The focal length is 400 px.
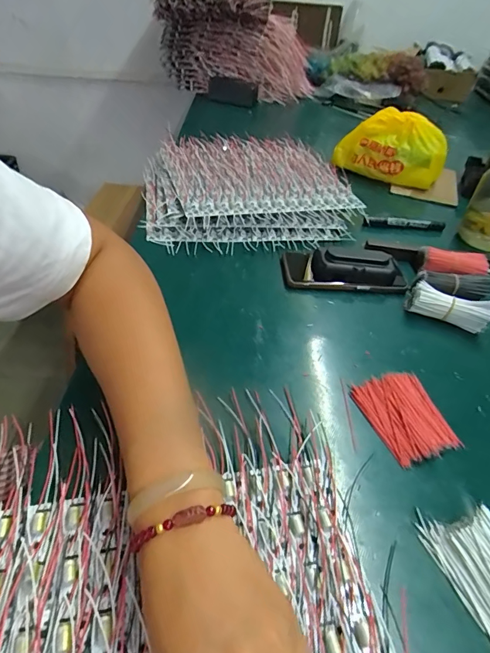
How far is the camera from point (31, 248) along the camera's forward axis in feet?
0.862

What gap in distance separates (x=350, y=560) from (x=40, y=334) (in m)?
1.227

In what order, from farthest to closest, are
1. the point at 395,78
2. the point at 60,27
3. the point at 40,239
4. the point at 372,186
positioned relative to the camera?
1. the point at 60,27
2. the point at 395,78
3. the point at 372,186
4. the point at 40,239

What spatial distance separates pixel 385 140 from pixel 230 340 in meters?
0.527

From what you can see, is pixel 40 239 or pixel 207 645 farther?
pixel 40 239

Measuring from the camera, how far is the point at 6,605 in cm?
24.3

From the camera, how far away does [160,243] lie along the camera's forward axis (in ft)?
1.825

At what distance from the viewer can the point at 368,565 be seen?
0.929ft

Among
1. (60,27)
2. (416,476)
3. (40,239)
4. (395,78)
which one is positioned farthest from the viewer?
(60,27)

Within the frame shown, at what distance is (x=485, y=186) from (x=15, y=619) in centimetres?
72.1

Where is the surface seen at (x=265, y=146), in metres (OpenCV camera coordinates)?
(0.039, -0.351, 0.769)

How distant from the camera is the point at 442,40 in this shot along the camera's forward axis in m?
1.026

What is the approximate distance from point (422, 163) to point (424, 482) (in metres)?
0.590

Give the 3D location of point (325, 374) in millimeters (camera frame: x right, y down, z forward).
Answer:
(82, 50, 405)

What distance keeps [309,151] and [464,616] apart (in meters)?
0.706

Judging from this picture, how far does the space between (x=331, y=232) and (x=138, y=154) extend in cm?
106.1

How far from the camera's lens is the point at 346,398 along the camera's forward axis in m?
0.389

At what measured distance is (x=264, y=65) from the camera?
105.7cm

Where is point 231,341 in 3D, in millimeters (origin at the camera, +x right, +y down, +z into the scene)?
(-15, 17, 440)

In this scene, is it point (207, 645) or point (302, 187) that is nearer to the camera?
point (207, 645)

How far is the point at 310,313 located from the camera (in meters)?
0.484

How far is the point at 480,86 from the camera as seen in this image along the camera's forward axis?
1059 millimetres

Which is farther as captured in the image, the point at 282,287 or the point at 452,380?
the point at 282,287
